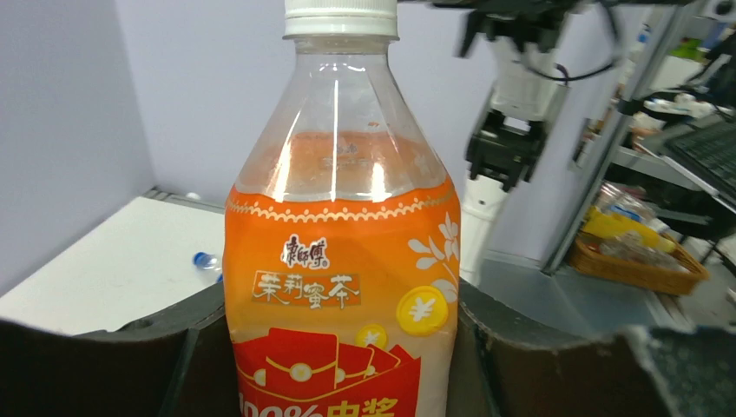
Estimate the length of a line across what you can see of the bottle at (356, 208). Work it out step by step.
True span ≈ 5.4 cm
Opposite edges: (226, 208), (459, 208)
Span in pixels = 459 − 226 = 233 px
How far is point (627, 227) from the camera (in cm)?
88.2
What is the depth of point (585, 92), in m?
0.729
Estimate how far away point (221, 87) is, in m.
0.839
